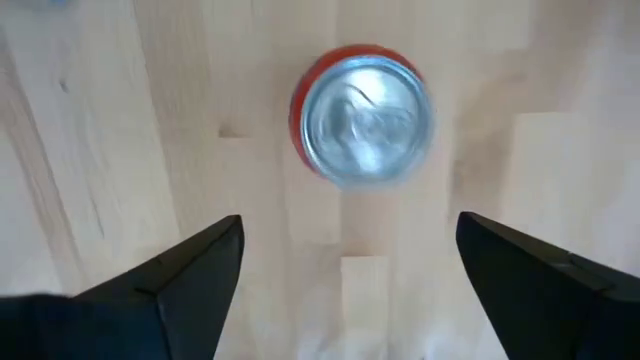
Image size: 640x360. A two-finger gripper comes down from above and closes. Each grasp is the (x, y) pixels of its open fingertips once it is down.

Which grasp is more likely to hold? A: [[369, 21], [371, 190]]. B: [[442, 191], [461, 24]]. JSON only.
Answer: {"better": "A", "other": "misses"}

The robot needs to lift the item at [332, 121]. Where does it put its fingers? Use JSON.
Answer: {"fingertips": [[297, 172], [413, 52]]}

